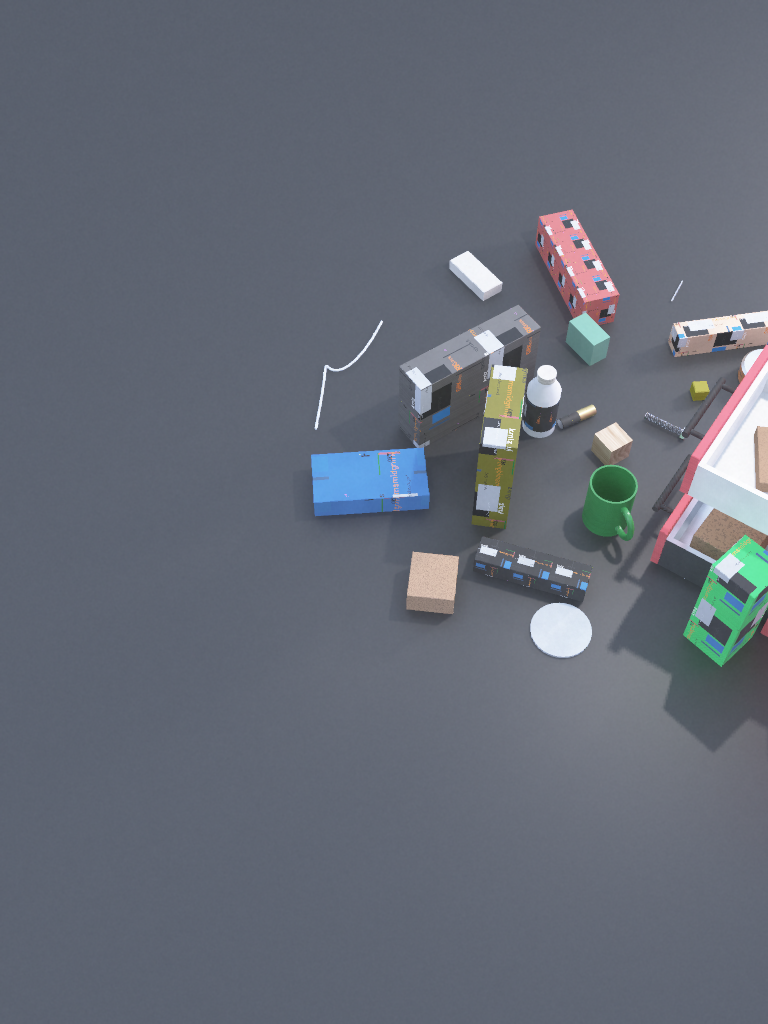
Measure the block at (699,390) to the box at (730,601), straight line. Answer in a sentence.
That's roughly 0.5 m.
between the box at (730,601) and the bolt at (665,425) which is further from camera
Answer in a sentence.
The bolt sits farther back.
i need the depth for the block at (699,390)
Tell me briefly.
Close to 2.1 m.
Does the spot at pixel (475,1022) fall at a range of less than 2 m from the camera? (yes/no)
yes
